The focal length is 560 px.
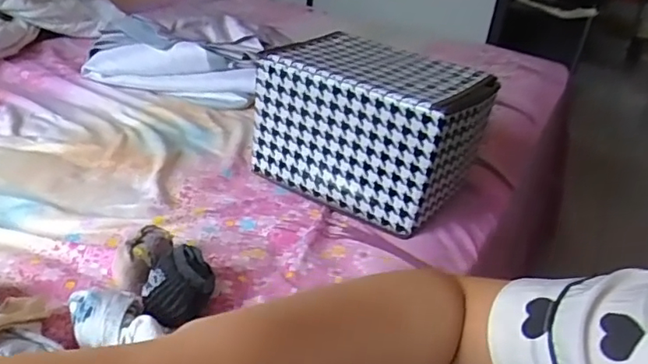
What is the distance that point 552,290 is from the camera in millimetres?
323

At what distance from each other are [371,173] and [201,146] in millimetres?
291

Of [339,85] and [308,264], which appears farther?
[339,85]

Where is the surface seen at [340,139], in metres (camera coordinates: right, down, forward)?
(0.021, -0.053, 0.701)

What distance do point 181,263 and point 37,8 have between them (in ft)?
3.076

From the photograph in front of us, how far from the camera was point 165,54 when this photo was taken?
100.8cm

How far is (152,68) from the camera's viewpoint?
101.4 centimetres

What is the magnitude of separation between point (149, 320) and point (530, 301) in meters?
0.290

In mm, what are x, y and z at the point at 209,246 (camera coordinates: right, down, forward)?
(-128, 73, 622)

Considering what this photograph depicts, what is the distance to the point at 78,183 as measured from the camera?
71.6 centimetres

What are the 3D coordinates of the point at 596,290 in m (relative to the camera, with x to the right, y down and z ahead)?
(0.147, 0.059, 0.302)

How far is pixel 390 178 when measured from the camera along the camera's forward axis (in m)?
0.674

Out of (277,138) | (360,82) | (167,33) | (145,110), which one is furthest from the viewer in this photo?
(167,33)

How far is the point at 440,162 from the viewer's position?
666 millimetres

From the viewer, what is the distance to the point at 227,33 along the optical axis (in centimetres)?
112.1

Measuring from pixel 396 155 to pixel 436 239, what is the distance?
11.9 cm

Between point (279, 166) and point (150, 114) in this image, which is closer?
point (279, 166)

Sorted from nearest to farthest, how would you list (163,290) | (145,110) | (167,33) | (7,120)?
(163,290) → (7,120) → (145,110) → (167,33)

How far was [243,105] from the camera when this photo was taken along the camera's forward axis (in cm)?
100.4

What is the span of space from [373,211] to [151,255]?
0.282 metres

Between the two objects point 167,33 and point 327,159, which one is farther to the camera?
point 167,33

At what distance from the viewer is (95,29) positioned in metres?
1.267

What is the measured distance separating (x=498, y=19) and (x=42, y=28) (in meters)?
2.062
